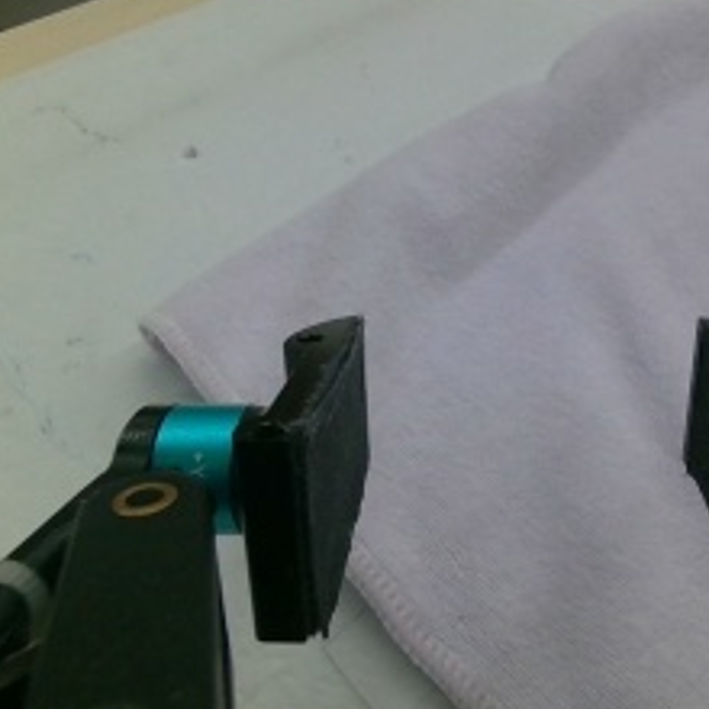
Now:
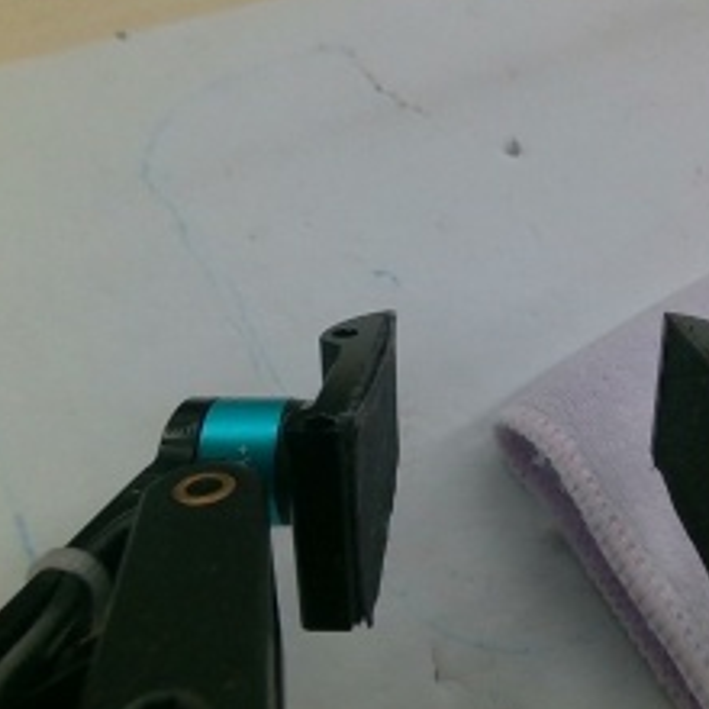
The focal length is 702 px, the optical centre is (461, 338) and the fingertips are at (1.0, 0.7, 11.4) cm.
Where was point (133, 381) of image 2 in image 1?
out of view
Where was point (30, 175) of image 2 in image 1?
out of view
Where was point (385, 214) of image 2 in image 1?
[85, 216]
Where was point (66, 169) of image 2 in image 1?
out of view
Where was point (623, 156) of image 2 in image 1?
[280, 142]
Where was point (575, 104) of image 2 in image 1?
[245, 113]
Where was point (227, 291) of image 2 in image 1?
out of view
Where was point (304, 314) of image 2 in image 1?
[16, 295]
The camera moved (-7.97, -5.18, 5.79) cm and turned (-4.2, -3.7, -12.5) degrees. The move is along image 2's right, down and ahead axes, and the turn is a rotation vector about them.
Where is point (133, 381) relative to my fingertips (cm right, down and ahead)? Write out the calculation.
Match in image 1: out of view, so can't triangulate
Estimated depth ≈ 15.0 cm
Right of the camera = (x - centre x) · depth / focal length = (133 - 461) · 15.0 / 702 = -7.0 cm
Down from the camera = (y - centre y) · depth / focal length = (381 - 338) · 15.0 / 702 = 0.9 cm
From the fingertips = (right, down, depth) - fingertips = (-7.0, 0.9, 15.0) - (1.0, 0.7, 11.4) = (-8.0, 0.2, 3.6) cm
Between the fingers? no
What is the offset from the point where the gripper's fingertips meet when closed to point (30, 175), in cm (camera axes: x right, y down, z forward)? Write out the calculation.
Match in image 1: out of view, so can't triangulate
Estimated depth ≈ 17.8 cm
Right of the camera = (x - centre x) · depth / focal length = (30 - 461) · 17.8 / 702 = -10.9 cm
Down from the camera = (y - centre y) · depth / focal length = (175 - 338) · 17.8 / 702 = -4.1 cm
From the fingertips = (right, down, depth) - fingertips = (-10.9, -4.1, 17.8) - (1.0, 0.7, 11.4) = (-11.9, -4.8, 6.4) cm
Between the fingers? no
